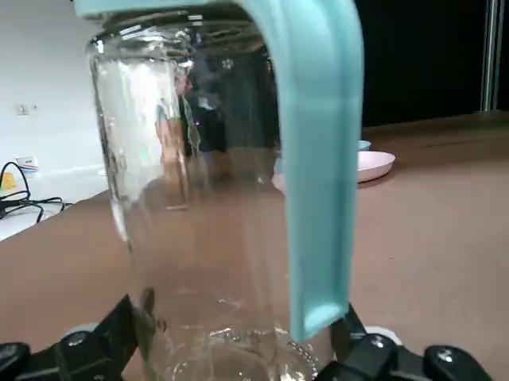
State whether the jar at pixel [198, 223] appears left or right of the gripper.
left
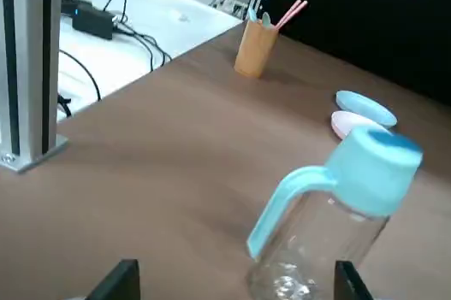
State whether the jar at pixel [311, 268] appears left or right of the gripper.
right
